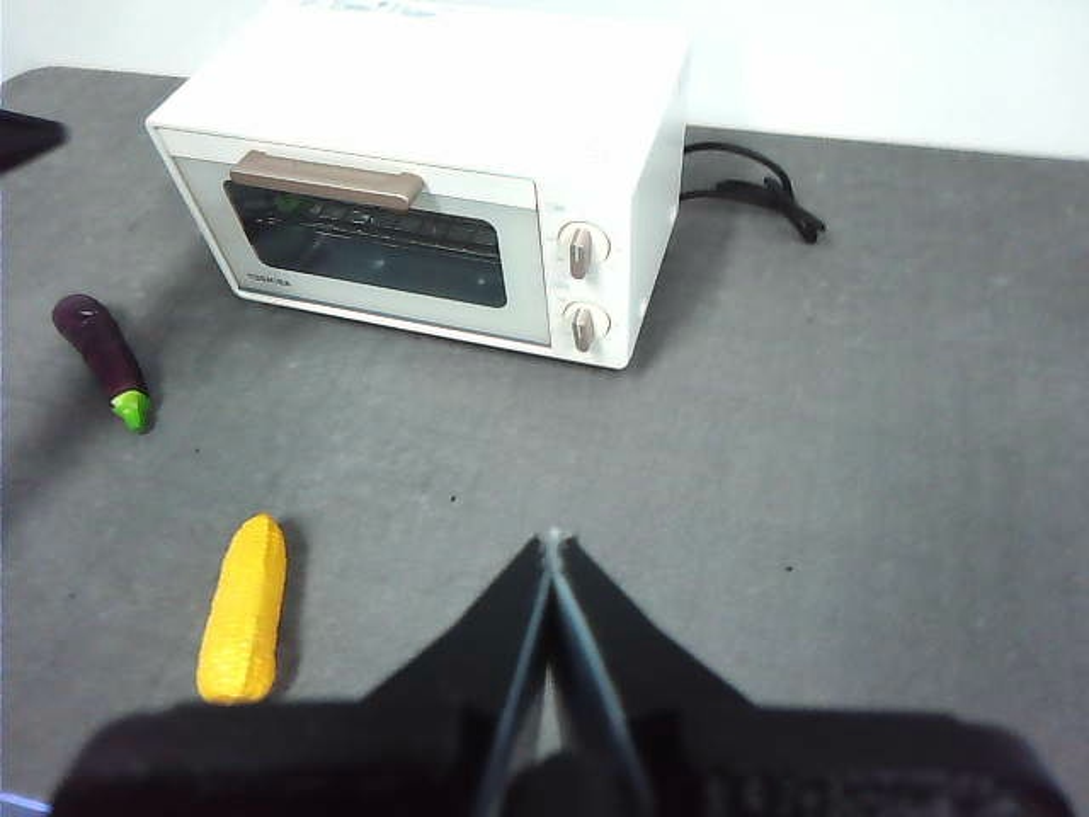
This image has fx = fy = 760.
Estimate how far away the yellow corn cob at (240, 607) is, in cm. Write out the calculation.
Actual size ≈ 4.2 cm
Edges: (212, 605), (279, 612)
Size in pixels = √((279 - 212)² + (612 - 605)²) = 67 px
Depth = focal length · actual size / size in pixels = 760 · 4.2 / 67 = 47.6 cm
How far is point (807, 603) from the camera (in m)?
0.522
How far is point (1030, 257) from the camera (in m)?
0.716
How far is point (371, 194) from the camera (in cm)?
50.9
